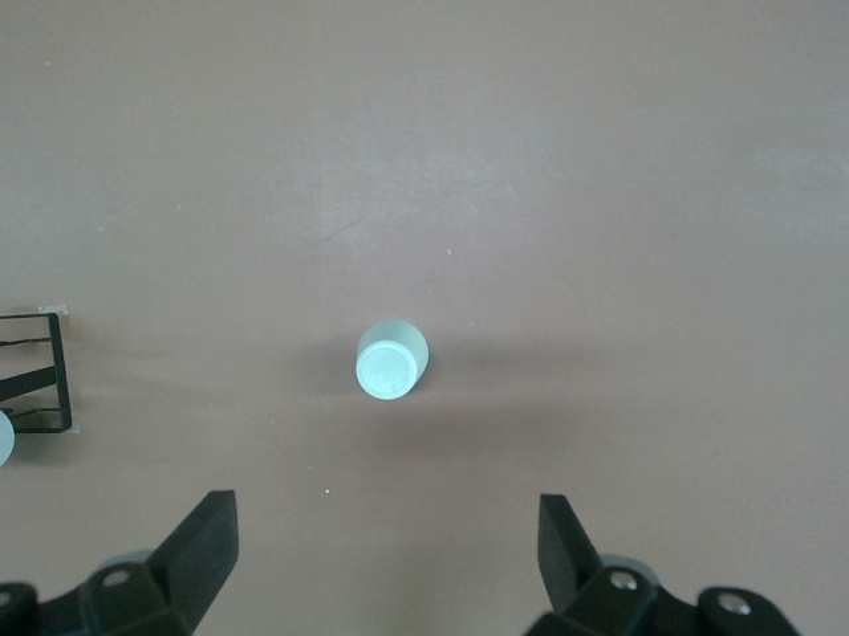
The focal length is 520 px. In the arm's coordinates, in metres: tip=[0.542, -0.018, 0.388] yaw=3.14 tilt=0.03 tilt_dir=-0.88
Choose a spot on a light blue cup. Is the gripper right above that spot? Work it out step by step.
Light blue cup: at (393, 347)
Where the gripper would land: (420, 347)
Error right in the image ≈ -0.024 m
Error up in the image ≈ 0.006 m
Image right, in the arm's axes = (cos(yaw), sin(yaw)) = (cos(3.14), sin(3.14)) = (-1.000, 0.002)
Image up, in the arm's axes = (-sin(yaw), cos(yaw)) = (-0.002, -1.000)
Move = error right * image right + error up * image up = -0.024 * (-1.000, 0.002) + 0.006 * (-0.002, -1.000) = (0.024, -0.006) m
Goal = tip + move = (0.542, -0.018) + (0.024, -0.006) = (0.566, -0.024) m
Length of the move = sqrt(0.024^2 + (-0.006)^2) = 0.025 m
Lined up (within 0.02 m)? 0.025 >= 0.02, so no
